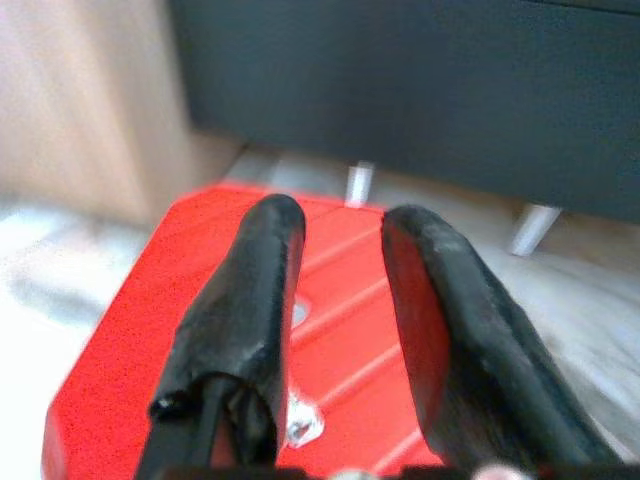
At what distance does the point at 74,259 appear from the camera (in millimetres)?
848

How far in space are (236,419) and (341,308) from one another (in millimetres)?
233

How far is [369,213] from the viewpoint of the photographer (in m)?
0.365

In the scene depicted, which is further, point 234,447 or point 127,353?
point 127,353

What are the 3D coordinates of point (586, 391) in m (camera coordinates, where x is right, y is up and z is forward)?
(0.499, -0.292, 0.743)

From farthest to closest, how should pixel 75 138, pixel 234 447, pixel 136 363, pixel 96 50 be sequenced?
pixel 75 138 → pixel 96 50 → pixel 136 363 → pixel 234 447

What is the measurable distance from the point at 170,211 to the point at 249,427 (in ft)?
1.034

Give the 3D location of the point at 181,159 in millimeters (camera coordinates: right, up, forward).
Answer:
(-281, 154, 836)

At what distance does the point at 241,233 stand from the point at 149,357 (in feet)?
0.713

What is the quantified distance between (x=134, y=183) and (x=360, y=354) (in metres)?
0.643

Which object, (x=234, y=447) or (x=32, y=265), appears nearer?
(x=234, y=447)

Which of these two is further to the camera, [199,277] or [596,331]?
[596,331]

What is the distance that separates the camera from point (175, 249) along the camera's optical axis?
12.62 inches

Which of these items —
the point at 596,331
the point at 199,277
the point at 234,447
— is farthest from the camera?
the point at 596,331

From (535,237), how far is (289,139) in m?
0.577

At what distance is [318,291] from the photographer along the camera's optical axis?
0.987ft

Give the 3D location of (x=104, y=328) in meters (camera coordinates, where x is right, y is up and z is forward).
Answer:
(-0.142, -0.063, 0.270)

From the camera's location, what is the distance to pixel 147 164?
0.731m

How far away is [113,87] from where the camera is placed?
609 millimetres

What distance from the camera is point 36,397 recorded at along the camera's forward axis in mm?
658

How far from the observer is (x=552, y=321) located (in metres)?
0.828

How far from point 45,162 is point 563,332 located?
42.88 inches

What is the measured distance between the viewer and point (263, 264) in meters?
0.066
